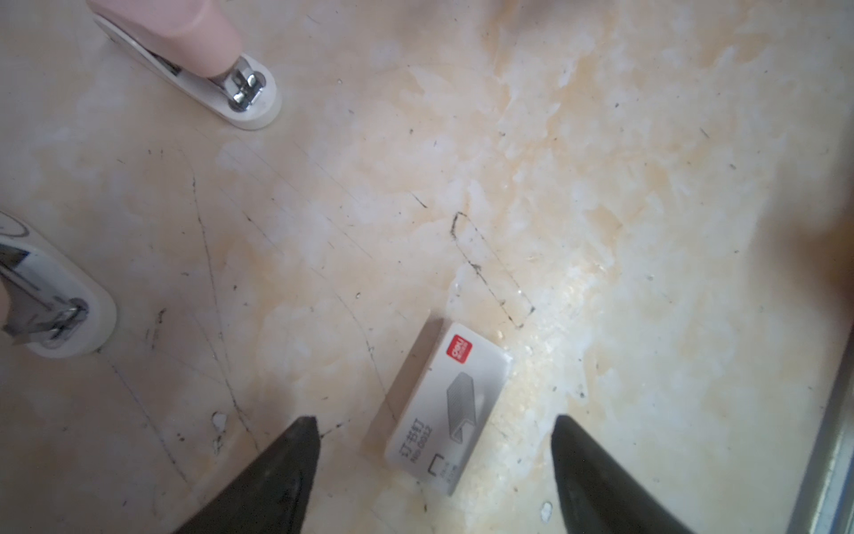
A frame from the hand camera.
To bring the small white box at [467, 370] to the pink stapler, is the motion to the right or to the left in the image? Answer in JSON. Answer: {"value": "left"}
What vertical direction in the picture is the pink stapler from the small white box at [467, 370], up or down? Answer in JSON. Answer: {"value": "up"}
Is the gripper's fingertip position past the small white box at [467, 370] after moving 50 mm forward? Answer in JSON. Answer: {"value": true}
